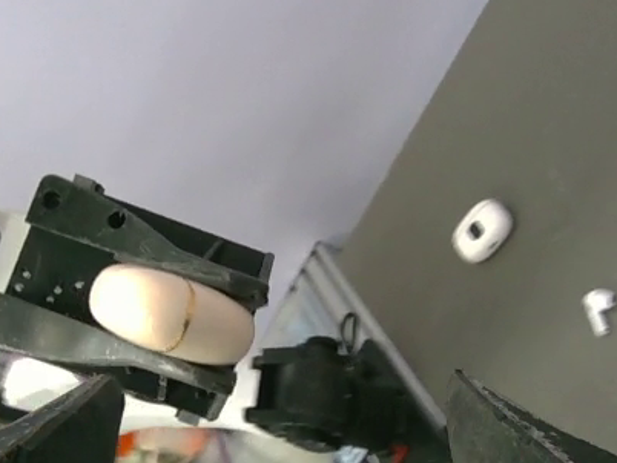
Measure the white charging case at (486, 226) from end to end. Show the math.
Physical size ≈ 5.7 cm
Edge pixels: (459, 254), (506, 207)
Apparent size = √((506 − 459)² + (254 − 207)²) = 66 px
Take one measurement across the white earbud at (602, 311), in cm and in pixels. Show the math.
Physical size ≈ 3.0 cm
Edge pixels: (595, 290), (610, 331)
Apparent size = √((610 − 595)² + (331 − 290)²) = 44 px
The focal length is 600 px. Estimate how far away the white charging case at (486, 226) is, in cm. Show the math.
Depth = focal length × physical size ÷ apparent size = 600 × 5.7 ÷ 66 = 51.8 cm
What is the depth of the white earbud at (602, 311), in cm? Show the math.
Depth = focal length × physical size ÷ apparent size = 600 × 3.0 ÷ 44 = 40.9 cm
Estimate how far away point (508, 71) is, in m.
0.584
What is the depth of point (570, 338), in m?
0.443
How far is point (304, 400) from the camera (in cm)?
47.8
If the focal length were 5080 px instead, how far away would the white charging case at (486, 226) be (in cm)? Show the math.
Depth = focal length × physical size ÷ apparent size = 5080 × 5.7 ÷ 66 = 438.7 cm
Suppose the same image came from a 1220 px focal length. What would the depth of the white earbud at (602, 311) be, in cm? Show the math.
Depth = focal length × physical size ÷ apparent size = 1220 × 3.0 ÷ 44 = 83.2 cm
